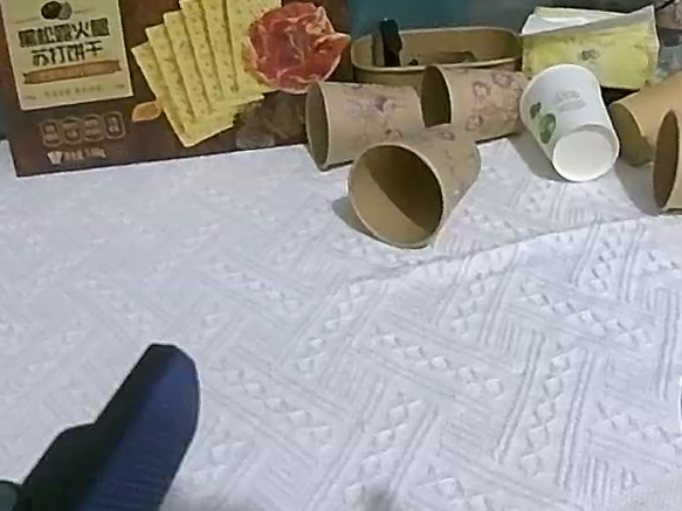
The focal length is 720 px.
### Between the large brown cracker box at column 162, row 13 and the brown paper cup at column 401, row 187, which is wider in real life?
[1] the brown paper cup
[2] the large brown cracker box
2

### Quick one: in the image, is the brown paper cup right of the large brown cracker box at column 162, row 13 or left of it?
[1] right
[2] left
1

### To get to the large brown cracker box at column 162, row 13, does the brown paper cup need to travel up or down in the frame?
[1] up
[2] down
1

